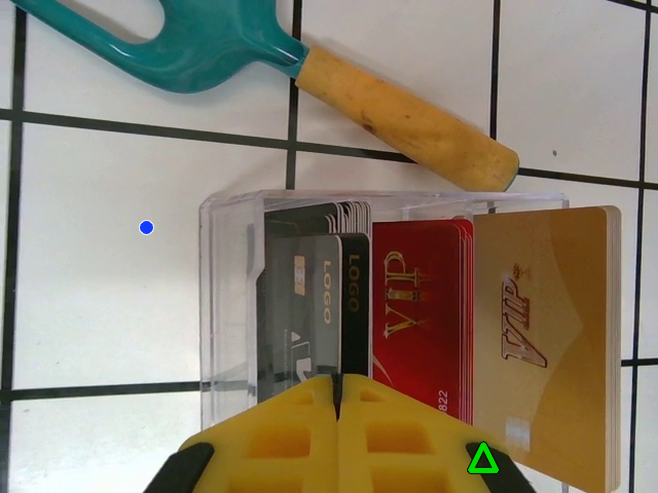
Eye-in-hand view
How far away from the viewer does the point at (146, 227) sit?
15.5 cm.

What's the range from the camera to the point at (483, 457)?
5.9 cm.

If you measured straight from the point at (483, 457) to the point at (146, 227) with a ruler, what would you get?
13.9 cm.

